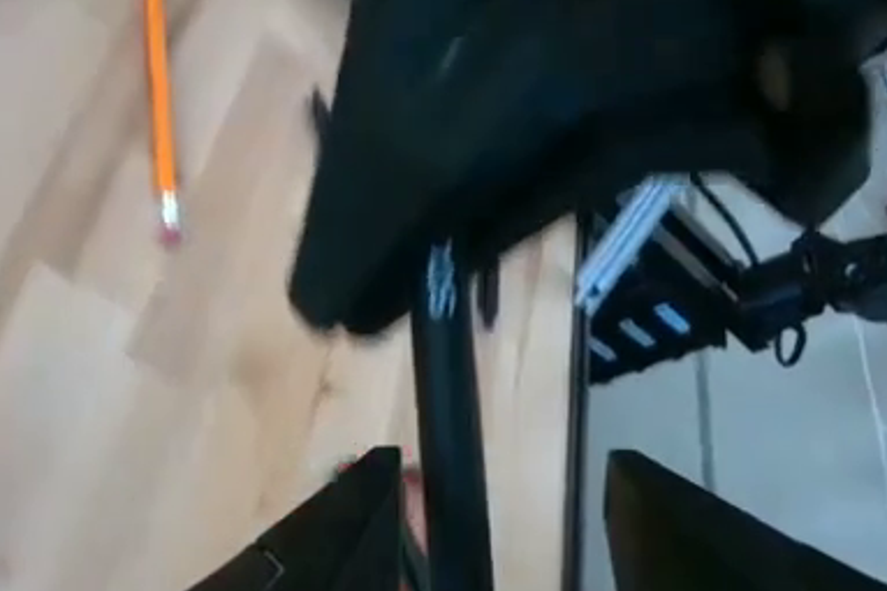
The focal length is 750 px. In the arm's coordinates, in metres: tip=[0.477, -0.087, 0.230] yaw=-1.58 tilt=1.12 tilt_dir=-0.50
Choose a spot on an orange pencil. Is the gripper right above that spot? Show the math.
Orange pencil: pixel (156, 15)
Going straight down, the gripper lands at: (450, 502)
Error right in the image ~ -0.027 m
Error up in the image ~ 0.287 m
Image right, in the arm's axes = (cos(yaw), sin(yaw)) = (cos(-1.58), sin(-1.58)) = (-0.009, -1.000)
Image up, in the arm's axes = (-sin(yaw), cos(yaw)) = (1.000, -0.009)
Move = error right * image right + error up * image up = -0.027 * (-0.009, -1.000) + 0.287 * (1.000, -0.009) = (0.287, 0.024) m
Target = tip + move = (0.477, -0.087) + (0.287, 0.024) = (0.764, -0.063) m
Distance to move = sqrt(0.287**2 + 0.024**2) = 0.288 m
Lined up (within 0.02 m)? 0.288 >= 0.02, so no
